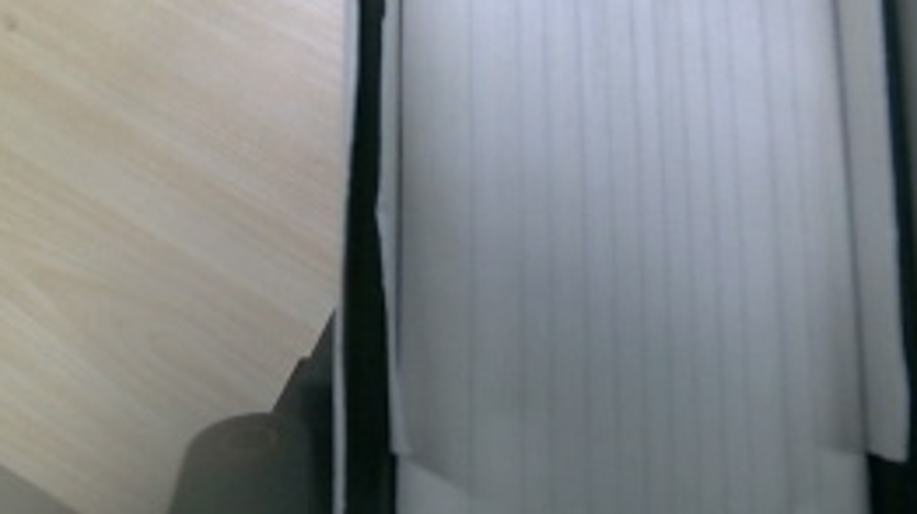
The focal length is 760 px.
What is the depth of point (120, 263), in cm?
29.2
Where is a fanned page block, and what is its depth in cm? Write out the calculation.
Pixel: (638, 208)
Endpoints: (390, 269), (894, 265)
Apparent span = √((894 − 390)² + (269 − 265)²) = 504 px
Physical span ≈ 4.6 cm
Distance = focal length × physical span ÷ apparent span = 760 × 4.6 ÷ 504 = 6.9 cm
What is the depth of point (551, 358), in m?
0.07
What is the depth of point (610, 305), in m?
0.07
